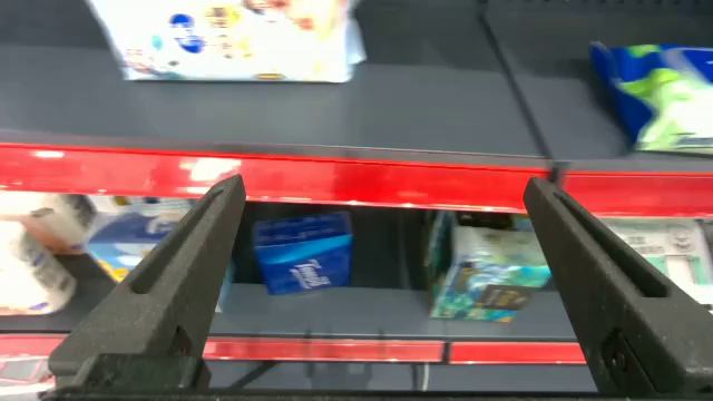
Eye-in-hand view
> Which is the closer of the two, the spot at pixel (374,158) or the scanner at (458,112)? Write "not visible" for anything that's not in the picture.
not visible
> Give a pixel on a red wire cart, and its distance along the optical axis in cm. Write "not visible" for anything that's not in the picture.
not visible
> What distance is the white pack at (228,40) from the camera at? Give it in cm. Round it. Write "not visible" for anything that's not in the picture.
31 cm
